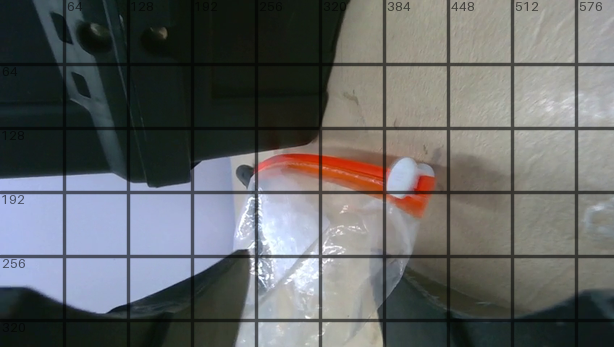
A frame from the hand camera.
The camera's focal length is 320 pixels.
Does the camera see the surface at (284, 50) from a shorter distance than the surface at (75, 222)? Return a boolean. true
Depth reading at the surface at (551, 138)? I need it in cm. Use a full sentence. The depth of the surface at (551, 138) is 8.5cm.
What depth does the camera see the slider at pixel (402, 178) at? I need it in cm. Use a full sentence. From the lens, the slider at pixel (402, 178) is about 11.2cm away.
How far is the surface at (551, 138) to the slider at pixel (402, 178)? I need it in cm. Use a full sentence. A string stretched from the surface at (551, 138) to the slider at pixel (402, 178) would measure 4.4cm.
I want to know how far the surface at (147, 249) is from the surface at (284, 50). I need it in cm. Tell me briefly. Straight-line distance, the surface at (147, 249) to the surface at (284, 50): 55.8cm.
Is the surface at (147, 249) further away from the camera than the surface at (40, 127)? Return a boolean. true
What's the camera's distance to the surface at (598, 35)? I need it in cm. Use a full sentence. From the lens, the surface at (598, 35) is about 7.4cm away.
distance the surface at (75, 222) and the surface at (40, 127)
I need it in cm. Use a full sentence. The vector from the surface at (75, 222) to the surface at (40, 127) has a length of 48.6cm.
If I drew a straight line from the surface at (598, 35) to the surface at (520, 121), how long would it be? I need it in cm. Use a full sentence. The segment joining the surface at (598, 35) and the surface at (520, 121) has a length of 2.6cm.
